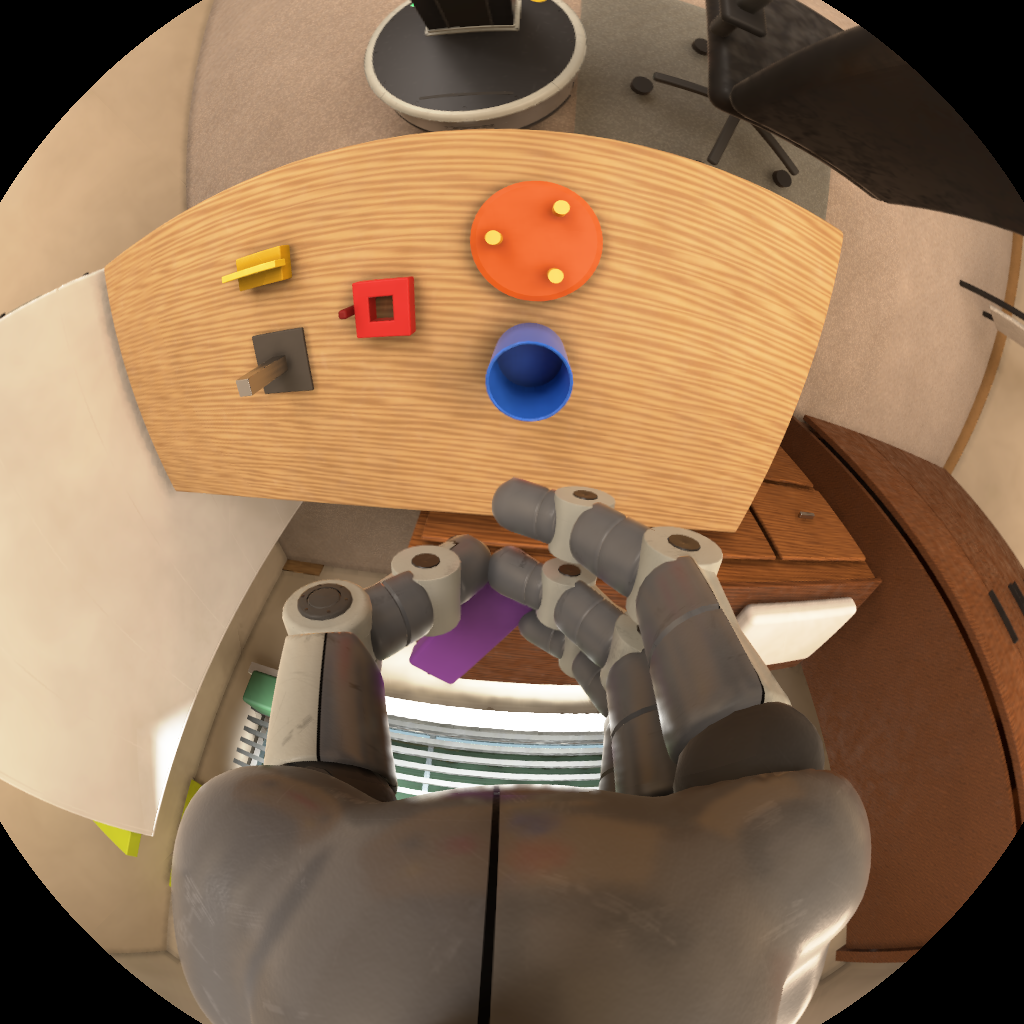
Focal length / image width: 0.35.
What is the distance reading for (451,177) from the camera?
33.9 cm

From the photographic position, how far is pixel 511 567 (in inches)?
5.51

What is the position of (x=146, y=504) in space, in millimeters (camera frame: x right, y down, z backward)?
(-1043, -21, -650)

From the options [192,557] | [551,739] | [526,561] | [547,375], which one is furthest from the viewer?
[551,739]

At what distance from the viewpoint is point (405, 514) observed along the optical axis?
1760 mm

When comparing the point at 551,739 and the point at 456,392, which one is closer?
the point at 456,392

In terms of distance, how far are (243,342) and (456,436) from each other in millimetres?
463

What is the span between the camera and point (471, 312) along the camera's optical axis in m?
0.478

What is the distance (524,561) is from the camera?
0.140 metres

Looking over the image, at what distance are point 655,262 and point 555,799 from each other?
57.7cm

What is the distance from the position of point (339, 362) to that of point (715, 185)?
66.3 centimetres

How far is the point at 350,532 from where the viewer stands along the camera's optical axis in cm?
187.4

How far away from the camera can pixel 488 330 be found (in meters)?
0.496

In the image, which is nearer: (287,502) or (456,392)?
(456,392)

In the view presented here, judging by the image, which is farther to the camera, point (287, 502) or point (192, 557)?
point (287, 502)

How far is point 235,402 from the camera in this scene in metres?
0.572

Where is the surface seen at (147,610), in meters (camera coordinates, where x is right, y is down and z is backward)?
(-1.065, 0.288, -0.638)

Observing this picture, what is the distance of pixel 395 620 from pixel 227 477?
35.87 inches

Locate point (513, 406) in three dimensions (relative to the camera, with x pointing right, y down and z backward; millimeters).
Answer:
(2, -145, -483)

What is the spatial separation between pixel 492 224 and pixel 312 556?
2189 millimetres

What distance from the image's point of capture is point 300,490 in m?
0.721

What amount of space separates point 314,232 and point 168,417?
62.0 cm

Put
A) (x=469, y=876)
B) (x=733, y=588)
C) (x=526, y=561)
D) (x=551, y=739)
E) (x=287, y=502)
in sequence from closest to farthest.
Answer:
(x=469, y=876)
(x=526, y=561)
(x=733, y=588)
(x=551, y=739)
(x=287, y=502)
